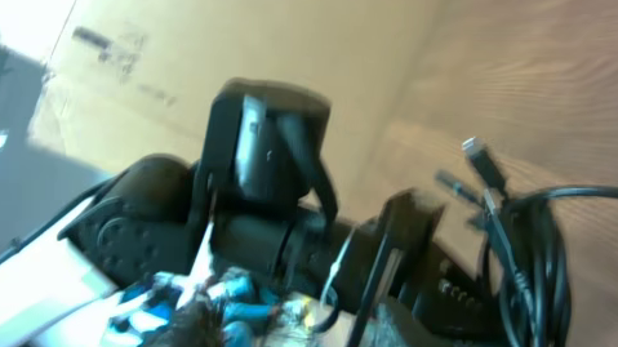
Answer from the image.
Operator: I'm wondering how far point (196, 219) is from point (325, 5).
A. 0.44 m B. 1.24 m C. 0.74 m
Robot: C.
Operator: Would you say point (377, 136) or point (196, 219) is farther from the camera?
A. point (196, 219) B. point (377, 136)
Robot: B.
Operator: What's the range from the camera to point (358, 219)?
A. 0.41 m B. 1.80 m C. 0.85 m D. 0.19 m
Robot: C.
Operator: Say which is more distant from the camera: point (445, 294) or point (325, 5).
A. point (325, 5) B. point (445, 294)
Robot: A.
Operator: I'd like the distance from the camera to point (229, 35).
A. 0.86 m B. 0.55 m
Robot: A.
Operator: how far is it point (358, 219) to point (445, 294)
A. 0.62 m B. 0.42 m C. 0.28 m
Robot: A.
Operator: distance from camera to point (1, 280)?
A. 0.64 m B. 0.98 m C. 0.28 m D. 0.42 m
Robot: C.
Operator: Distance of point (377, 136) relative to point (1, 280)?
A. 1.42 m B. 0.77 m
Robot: B.
